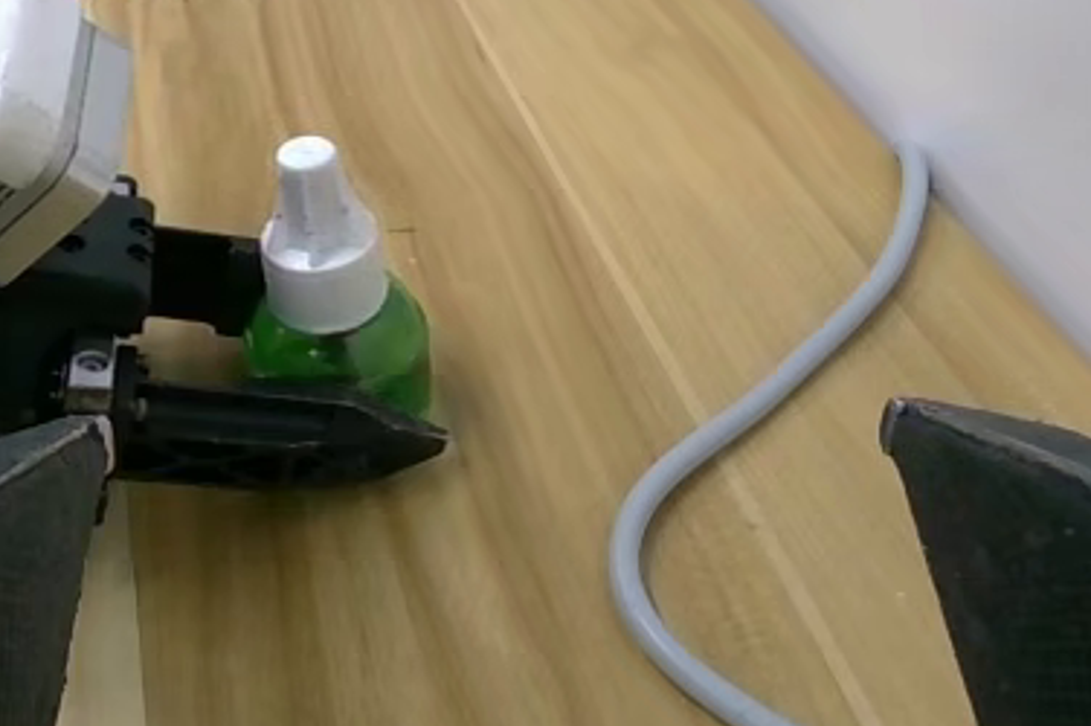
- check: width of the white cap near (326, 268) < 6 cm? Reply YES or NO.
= YES
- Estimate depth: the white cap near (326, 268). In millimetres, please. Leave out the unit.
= 278
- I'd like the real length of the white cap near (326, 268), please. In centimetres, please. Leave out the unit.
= 4.8
